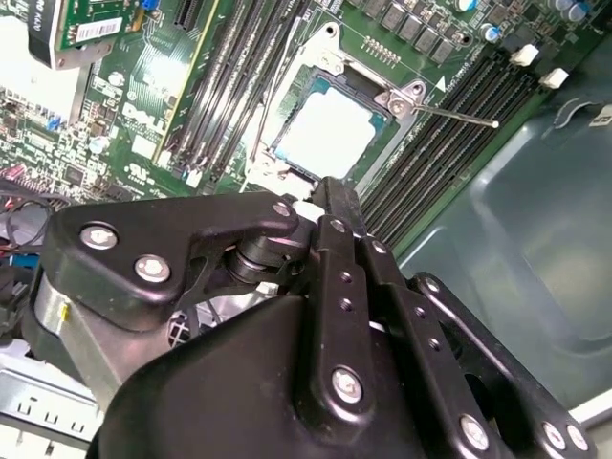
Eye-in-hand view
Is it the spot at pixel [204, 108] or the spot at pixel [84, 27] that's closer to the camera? the spot at pixel [84, 27]
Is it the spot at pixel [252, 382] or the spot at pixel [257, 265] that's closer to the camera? the spot at pixel [252, 382]
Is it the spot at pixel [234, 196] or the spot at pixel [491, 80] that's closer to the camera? the spot at pixel [234, 196]
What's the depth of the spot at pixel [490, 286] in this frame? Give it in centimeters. 18.3 centimeters
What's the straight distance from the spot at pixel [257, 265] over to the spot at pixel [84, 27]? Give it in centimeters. 12.3 centimeters
